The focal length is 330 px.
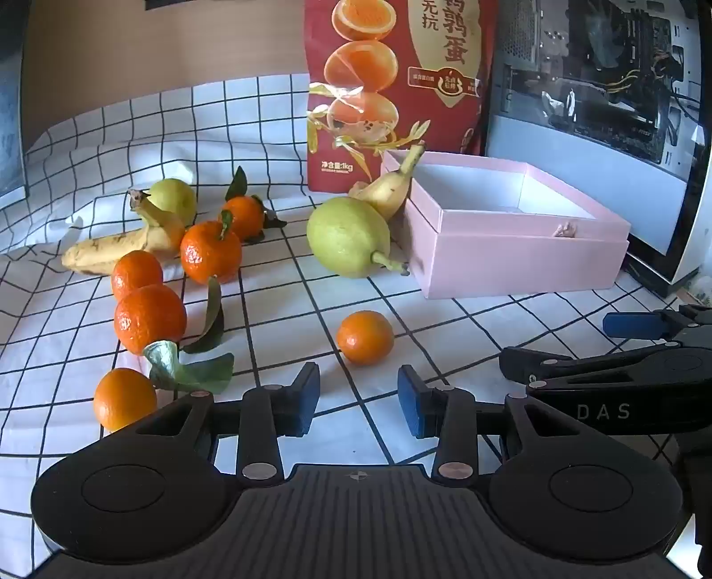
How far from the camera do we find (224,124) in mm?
396

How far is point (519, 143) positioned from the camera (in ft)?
1.295

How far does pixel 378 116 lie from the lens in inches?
14.15

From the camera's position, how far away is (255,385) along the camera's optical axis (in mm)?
166

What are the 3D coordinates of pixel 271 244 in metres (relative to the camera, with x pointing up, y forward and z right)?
(0.045, 0.297, -0.079)

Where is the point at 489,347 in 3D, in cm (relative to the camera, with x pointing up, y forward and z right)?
(-3.3, 19.3, 8.1)

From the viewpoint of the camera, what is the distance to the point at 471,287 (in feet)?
0.747

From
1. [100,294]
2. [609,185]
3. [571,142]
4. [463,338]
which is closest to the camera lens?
[463,338]

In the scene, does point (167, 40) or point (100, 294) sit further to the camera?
point (167, 40)

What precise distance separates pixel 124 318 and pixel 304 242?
0.181 metres

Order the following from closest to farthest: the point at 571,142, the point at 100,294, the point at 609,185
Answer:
the point at 100,294, the point at 609,185, the point at 571,142

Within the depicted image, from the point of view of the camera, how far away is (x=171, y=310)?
166 mm

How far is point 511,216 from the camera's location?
20.1 cm

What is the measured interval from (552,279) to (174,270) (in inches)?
12.43

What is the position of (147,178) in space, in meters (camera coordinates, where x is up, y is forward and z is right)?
(0.143, 0.337, -0.260)

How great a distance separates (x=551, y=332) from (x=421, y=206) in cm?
13.0

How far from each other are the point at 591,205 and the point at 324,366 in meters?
0.298

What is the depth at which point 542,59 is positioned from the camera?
13.26 inches

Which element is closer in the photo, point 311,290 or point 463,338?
point 463,338

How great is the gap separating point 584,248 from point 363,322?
0.193 metres

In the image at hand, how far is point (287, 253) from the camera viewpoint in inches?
11.15

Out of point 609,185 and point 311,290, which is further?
point 609,185

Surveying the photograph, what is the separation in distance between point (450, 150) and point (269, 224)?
0.257 meters
